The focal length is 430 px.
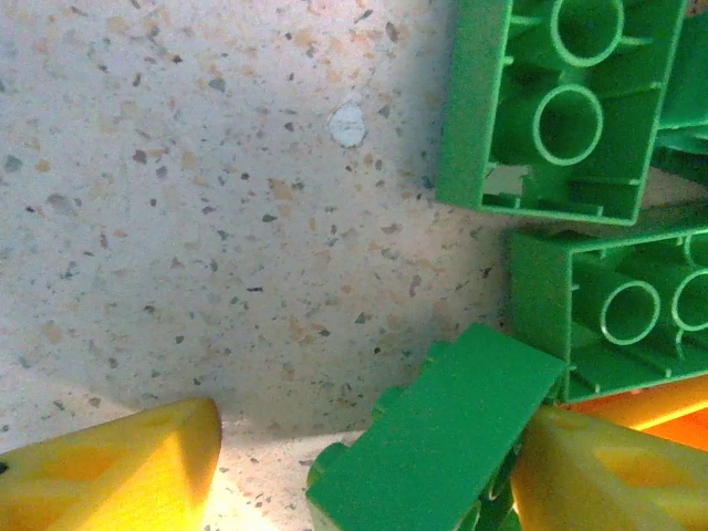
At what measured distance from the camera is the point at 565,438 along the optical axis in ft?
0.23

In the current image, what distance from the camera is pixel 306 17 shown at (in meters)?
0.08

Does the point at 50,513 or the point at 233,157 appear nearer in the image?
the point at 50,513

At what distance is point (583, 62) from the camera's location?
0.227 ft

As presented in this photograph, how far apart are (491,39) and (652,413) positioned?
95 mm

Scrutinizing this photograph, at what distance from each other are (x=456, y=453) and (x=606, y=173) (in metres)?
0.06

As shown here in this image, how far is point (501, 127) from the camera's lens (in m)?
0.08

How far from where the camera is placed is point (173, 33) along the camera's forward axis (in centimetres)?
7.7

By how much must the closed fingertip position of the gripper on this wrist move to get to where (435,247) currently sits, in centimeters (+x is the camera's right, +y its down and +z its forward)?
(1.7, -3.8, 0.2)

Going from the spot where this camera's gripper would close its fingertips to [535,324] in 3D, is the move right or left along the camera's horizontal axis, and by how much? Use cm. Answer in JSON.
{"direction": "right", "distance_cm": 3.7}

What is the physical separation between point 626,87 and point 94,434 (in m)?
0.11

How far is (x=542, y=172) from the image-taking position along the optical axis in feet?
0.30

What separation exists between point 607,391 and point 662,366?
0.52 inches

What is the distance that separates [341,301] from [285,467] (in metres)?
0.04

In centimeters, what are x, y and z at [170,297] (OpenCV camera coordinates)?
(-3.7, 0.7, 8.7)

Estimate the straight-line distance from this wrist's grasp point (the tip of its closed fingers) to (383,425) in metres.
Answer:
0.02

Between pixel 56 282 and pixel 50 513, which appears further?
pixel 56 282

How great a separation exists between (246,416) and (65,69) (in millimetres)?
76

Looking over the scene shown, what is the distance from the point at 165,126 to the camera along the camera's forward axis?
0.262 feet

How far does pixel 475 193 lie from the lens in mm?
72

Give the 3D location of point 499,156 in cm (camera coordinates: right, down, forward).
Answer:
(2.8, -2.1, 8.2)

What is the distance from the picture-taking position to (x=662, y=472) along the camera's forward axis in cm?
6.6

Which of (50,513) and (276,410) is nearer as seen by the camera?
(50,513)

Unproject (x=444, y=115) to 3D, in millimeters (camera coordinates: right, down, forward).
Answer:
(19, -31, 89)
